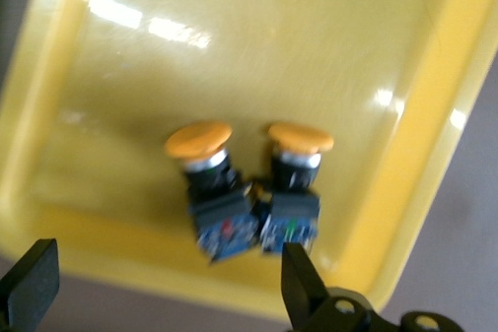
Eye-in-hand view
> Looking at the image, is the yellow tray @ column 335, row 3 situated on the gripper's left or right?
right
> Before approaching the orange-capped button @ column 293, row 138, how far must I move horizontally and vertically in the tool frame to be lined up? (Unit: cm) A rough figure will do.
right by 7, then up by 4
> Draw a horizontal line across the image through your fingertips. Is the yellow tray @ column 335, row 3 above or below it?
above
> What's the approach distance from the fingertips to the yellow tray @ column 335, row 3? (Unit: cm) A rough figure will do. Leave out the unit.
9
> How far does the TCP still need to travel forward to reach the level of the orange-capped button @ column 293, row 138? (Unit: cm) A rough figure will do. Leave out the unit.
7
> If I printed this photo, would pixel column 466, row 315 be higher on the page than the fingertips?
no
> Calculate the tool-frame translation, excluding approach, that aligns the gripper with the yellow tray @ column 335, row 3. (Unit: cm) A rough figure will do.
right by 10, then up by 12
